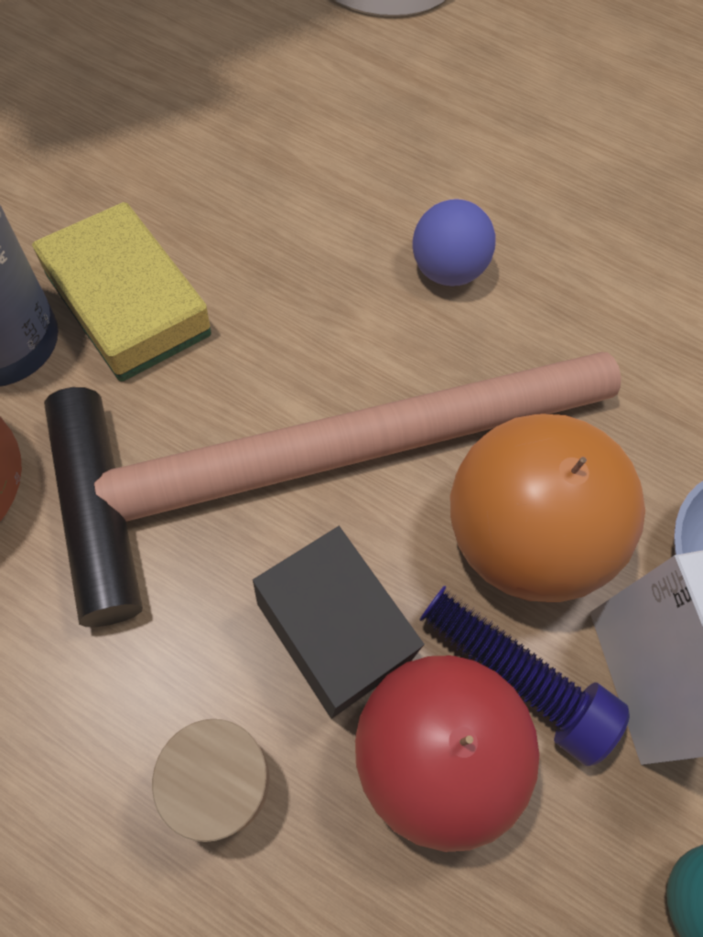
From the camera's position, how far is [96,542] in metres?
0.31

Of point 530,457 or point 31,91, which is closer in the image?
point 530,457

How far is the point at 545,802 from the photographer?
30.2 centimetres

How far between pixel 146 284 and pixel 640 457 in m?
0.27

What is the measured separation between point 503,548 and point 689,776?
13.3 centimetres

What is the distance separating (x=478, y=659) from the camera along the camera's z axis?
1.016 feet

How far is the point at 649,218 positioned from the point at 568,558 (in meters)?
0.28

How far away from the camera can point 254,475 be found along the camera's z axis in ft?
1.10

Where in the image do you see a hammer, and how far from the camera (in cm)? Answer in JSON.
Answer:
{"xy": [264, 461], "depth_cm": 33.4}

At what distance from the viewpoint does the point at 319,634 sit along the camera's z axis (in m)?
0.28

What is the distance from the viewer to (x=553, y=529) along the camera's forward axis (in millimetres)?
279

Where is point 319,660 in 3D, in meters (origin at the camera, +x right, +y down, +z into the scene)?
(-0.012, 0.075, 0.281)

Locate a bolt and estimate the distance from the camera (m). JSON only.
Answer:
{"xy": [558, 698], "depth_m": 0.298}

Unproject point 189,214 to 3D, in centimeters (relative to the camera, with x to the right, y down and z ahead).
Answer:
(-9.6, -15.0, 42.6)

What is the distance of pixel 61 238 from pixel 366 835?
325 mm

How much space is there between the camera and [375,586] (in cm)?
29.5

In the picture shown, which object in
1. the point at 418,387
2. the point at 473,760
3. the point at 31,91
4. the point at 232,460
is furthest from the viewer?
the point at 31,91

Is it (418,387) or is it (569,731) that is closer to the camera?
(569,731)

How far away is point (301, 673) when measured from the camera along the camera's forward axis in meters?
0.32
